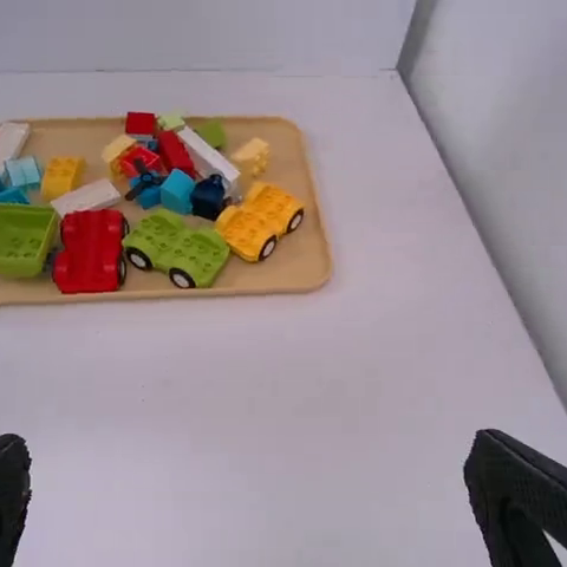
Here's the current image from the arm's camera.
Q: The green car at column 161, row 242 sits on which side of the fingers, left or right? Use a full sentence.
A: Relative to the end effector, the green car at column 161, row 242 falls on the left.
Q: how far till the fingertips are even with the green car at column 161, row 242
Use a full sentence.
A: The approach-axis offset between the TCP and the green car at column 161, row 242 is 0.350 meters.
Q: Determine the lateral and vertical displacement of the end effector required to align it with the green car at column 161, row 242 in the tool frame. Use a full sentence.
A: To center the green car at column 161, row 242 on the tool axis, the gripper moves 0.086 meters left and 0.082 meters down.
